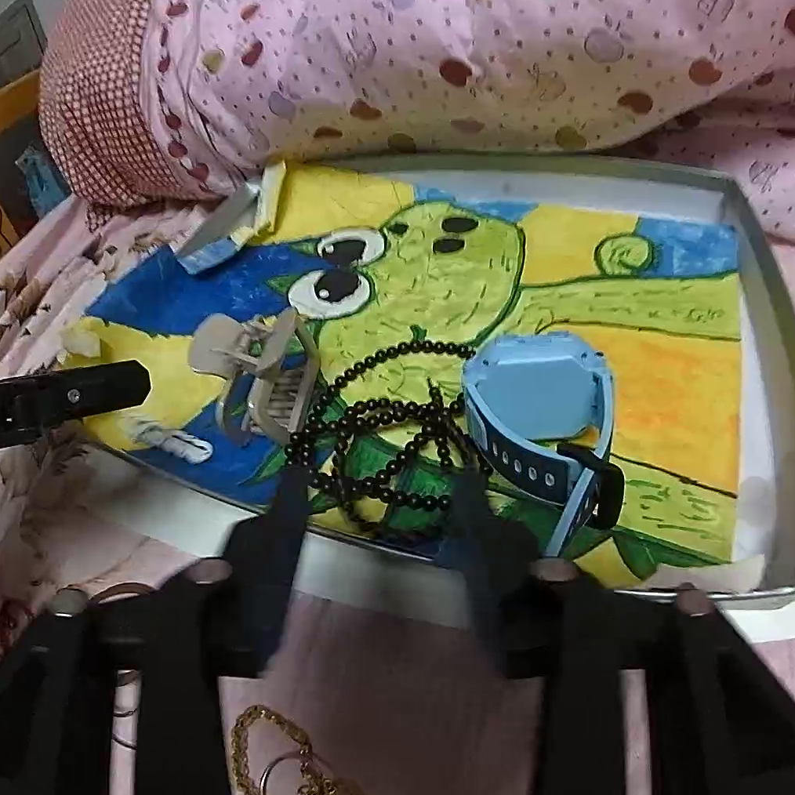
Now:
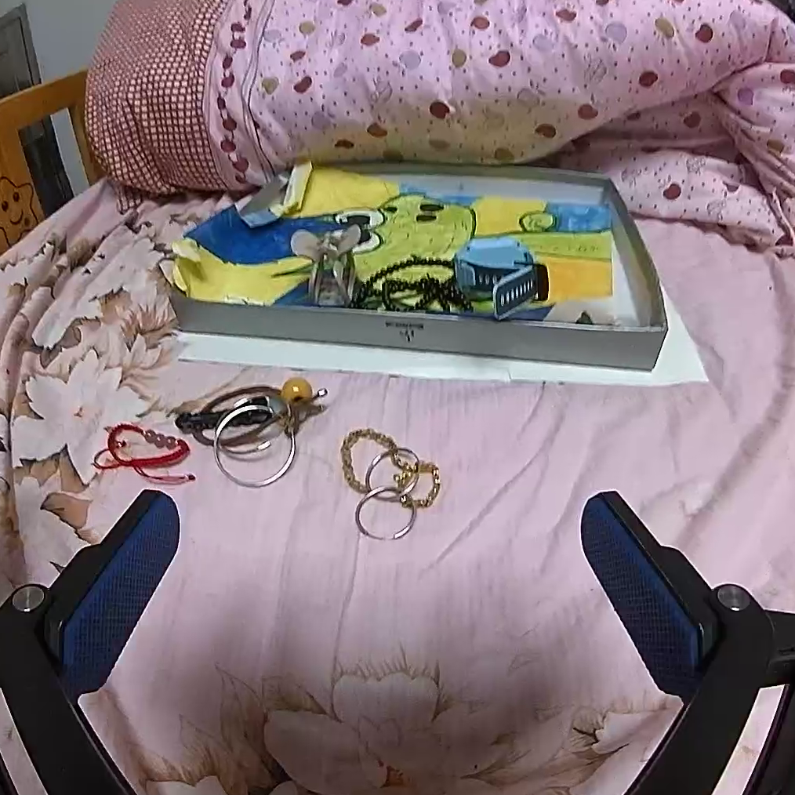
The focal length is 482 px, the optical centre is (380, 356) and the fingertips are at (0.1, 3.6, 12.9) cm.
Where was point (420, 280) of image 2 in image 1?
[412, 397]
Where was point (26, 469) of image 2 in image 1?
out of view
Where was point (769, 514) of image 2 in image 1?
out of view
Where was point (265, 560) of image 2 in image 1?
out of view
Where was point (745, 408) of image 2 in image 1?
out of view
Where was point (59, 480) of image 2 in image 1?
out of view
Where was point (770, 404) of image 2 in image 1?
out of view
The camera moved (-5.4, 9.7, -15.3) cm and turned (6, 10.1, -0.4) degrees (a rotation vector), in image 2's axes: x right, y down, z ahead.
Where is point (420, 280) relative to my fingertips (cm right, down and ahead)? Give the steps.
Match in image 1: (412, 397)
Lens distortion: small
Without the rotation = (412, 397) rotated by (-6, -10.1, 0.4) degrees = (326, 449)
Disparity in y = 449 - 280 = 169 px
Pixels from centre = 449 - 356 = 93 px
Depth = (focal length × move down - pixels from centre × move ahead) / disparity = (482 × 9.7 - 93 × (-15.3)) / 169 = (4675.4 - (-1422.9)) / 169 = 6098.3 / 169 = 36.1 cm
Right of the camera = (x - centre x) × depth / focal length = (420 - 380) × 36.1 / 482 = 3.0 cm
Down from the camera = (y - centre y) × depth / focal length = (280 - 356) × 36.1 / 482 = -5.7 cm
From the fingertips = (right, down, depth) - fingertips = (3.0, -5.7, 36.1) - (0.1, 3.6, 12.9) = (2.9, -9.3, 23.2) cm
Between the fingers? no
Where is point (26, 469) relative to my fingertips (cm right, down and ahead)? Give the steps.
Match in image 1: out of view, so can't triangulate
Depth by eye ≈ 22.2 cm
Right of the camera ≈ -20.9 cm
Down from the camera ≈ 6.6 cm
From the fingertips = (right, down, depth) - fingertips = (-20.9, 6.6, 22.2) - (0.1, 3.6, 12.9) = (-21.0, 3.0, 9.3) cm
Between the fingers? no
